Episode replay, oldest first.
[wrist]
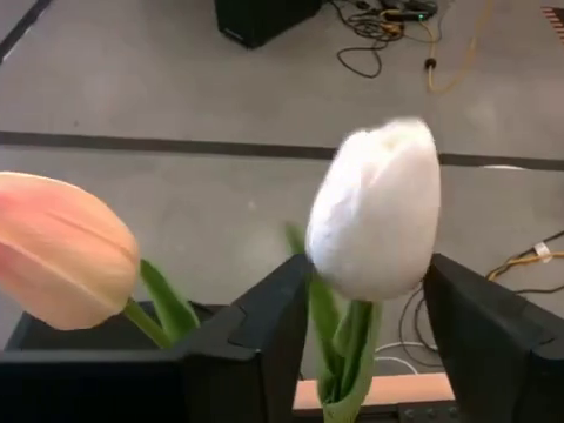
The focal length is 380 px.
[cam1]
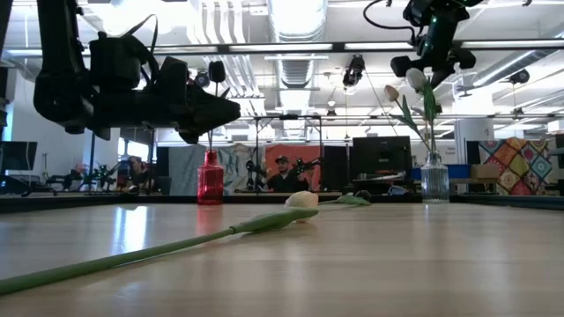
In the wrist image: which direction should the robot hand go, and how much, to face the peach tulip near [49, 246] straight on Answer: 0.083 meters to the left; 0.013 meters up
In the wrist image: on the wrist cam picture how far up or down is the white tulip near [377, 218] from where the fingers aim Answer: 0.021 meters up
